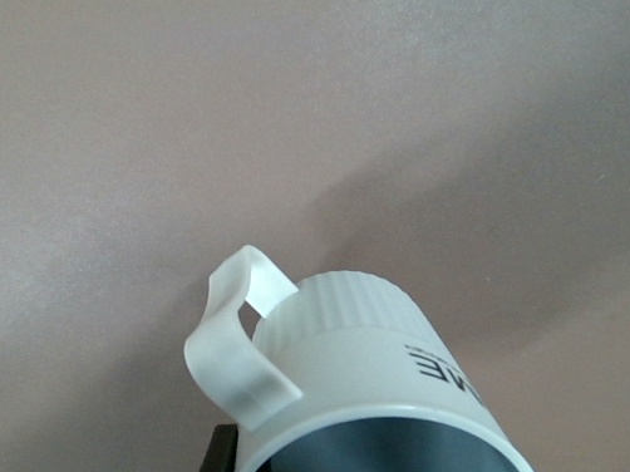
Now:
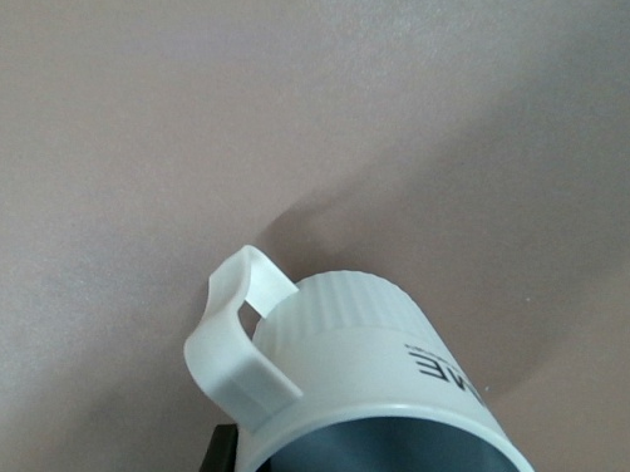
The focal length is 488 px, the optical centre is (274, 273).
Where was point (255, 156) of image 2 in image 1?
[277, 133]
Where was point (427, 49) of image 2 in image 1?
[429, 61]
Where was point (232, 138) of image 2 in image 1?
[260, 115]
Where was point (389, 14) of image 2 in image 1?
[402, 28]
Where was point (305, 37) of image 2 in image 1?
[331, 38]
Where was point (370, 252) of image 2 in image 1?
[363, 225]
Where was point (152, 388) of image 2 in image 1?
[164, 322]
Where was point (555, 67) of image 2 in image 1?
[530, 89]
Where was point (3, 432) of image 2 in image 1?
[28, 348]
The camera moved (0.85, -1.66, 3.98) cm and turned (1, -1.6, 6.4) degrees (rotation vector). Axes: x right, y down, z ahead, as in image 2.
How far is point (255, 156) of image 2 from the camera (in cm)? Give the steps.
In image 1: (277, 133)
Lens distortion: small
With the camera's turn undone = (277, 133) rotated by (-1, 1.6, -6.4) degrees = (275, 142)
Shift in x = 275 − 255 = 20 px
Pixels from centre = 275 − 274 = 1 px
Depth = (focal length × move right − pixels from centre × move ahead) ÷ shift = (488 × 0.85 − 1 × 3.98) ÷ 20 = (414.8 − 3.98) ÷ 20 = 410.82 ÷ 20 = 20.5 cm
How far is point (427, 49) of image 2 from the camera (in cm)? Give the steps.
In image 1: (429, 61)
Lens distortion: small
With the camera's turn undone = (429, 61) rotated by (-1, 1.6, -6.4) degrees = (419, 53)
Shift in x = 419 − 427 = -8 px, too small to triangulate
Estimated depth ≈ 18.7 cm
